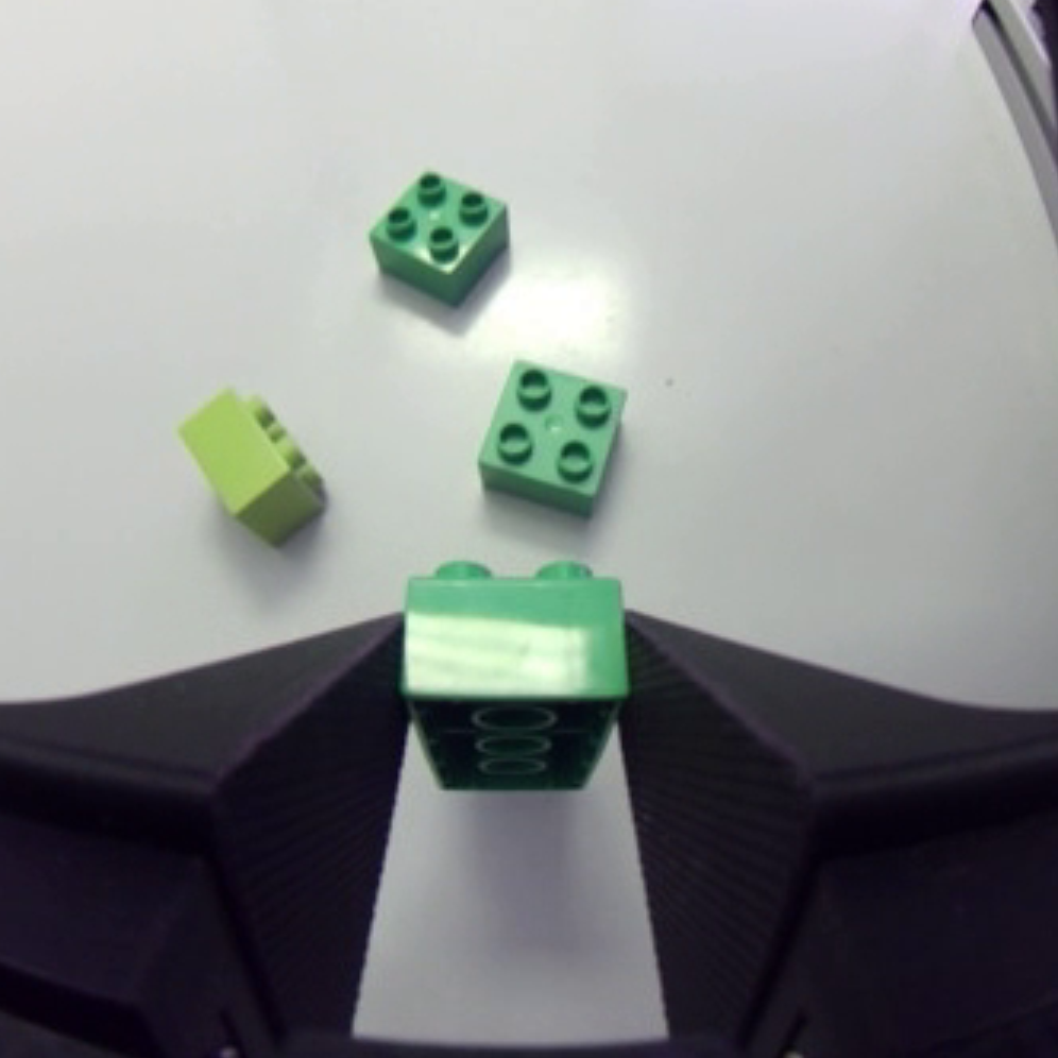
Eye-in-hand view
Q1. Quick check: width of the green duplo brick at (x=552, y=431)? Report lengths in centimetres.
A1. 3.0 centimetres

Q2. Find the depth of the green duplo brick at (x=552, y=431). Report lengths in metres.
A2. 0.185 metres

